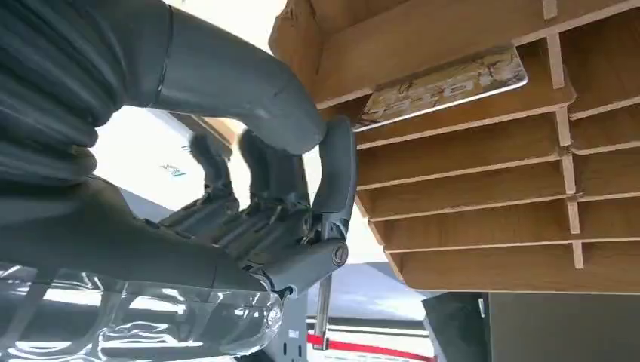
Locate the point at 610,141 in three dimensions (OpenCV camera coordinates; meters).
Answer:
(0.111, -0.016, 0.124)

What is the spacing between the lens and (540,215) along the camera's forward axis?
0.554 ft

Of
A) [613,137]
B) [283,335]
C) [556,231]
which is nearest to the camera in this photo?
[613,137]

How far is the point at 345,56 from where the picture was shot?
6.38 inches

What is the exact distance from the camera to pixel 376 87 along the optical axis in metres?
0.139

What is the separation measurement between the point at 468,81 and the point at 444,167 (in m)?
0.059

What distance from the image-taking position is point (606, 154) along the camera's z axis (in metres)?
0.144

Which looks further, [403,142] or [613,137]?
[403,142]

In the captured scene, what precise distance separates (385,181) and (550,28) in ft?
0.303

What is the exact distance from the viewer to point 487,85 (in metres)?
0.096

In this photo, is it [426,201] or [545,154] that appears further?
[426,201]

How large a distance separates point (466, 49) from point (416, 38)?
0.025 m

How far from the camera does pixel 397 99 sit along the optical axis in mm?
120

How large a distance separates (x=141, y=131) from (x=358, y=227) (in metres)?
0.335

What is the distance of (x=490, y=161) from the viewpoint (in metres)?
0.146

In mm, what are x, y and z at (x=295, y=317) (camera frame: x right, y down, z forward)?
(-114, 609, 1478)

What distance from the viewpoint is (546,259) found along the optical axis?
181 millimetres
